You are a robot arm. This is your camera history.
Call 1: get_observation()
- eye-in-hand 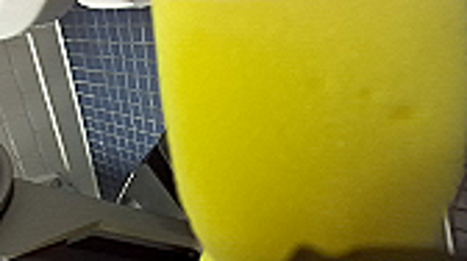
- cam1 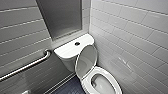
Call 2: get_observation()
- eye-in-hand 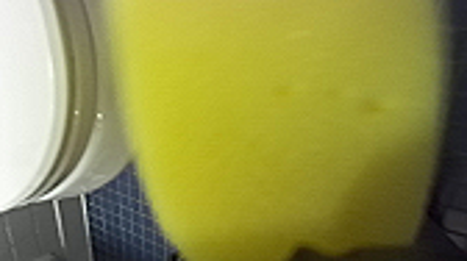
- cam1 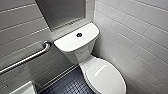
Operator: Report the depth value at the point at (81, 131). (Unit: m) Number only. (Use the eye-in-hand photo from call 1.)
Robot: 1.103
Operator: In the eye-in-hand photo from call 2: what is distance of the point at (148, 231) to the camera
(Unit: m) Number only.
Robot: 0.920
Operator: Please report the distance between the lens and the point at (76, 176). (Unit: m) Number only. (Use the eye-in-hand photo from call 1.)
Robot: 1.099
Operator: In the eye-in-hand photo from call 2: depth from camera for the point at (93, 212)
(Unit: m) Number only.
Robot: 1.052
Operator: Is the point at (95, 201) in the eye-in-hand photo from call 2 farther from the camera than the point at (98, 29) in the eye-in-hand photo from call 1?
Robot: yes
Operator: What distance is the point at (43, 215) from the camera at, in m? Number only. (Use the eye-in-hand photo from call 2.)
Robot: 0.887
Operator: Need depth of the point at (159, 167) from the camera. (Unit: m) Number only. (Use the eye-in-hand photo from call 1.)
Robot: 0.540
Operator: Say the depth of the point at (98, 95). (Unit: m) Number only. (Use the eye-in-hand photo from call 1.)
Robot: 0.980
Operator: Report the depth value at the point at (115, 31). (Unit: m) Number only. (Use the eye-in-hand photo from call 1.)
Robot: 0.816
